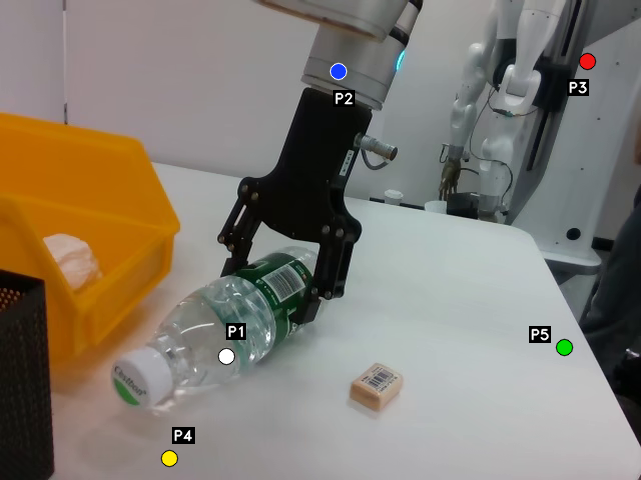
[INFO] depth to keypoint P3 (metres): 1.813
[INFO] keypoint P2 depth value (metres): 0.359
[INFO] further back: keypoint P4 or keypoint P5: keypoint P5
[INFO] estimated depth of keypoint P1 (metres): 0.366
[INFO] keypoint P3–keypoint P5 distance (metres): 1.579
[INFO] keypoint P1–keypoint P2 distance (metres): 0.182
